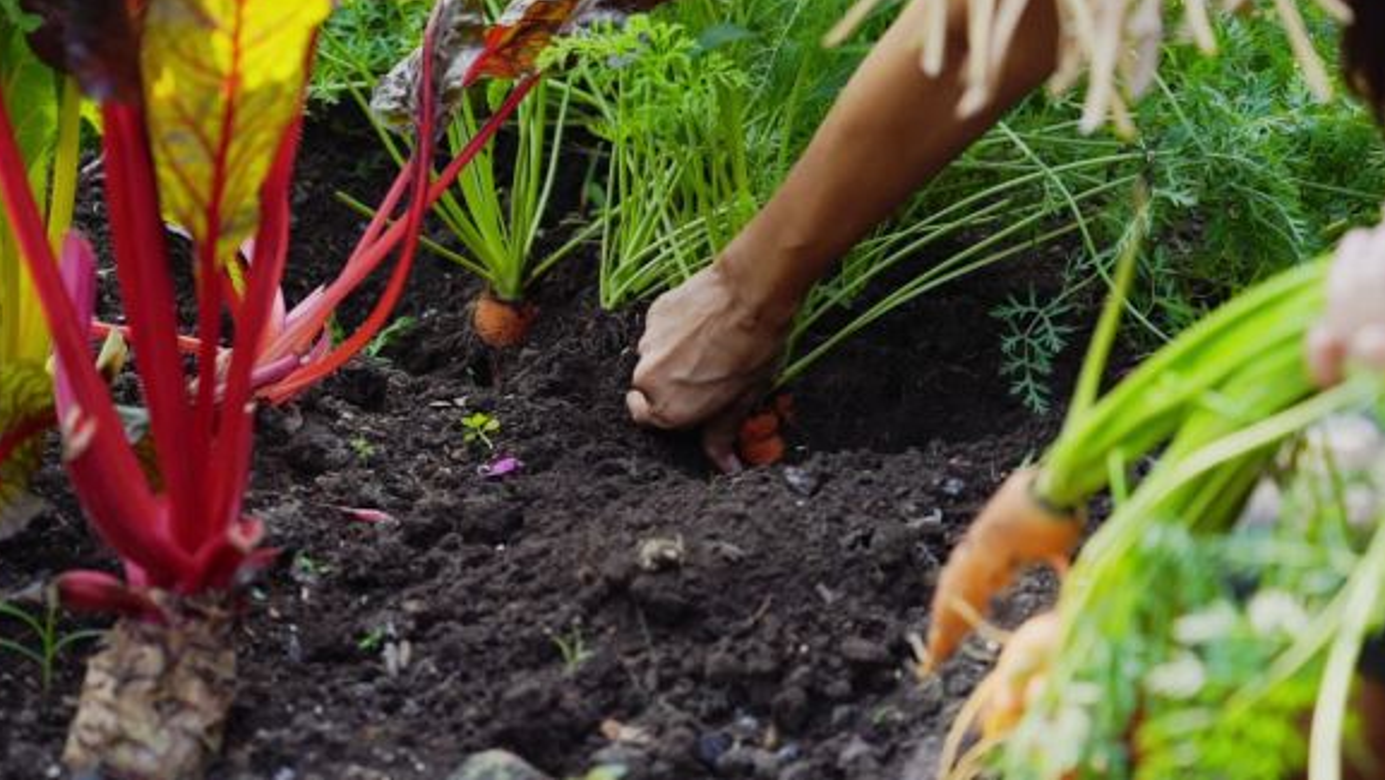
What would you say the width of the orange carrot at pixel [997, 560] is? I need it in centimeters. Number only.

3

I'm wondering how far the chard leaf at pixel [226, 66] is from the orange carrot at pixel [997, 560]. I need it in centimeters. Number only.

45

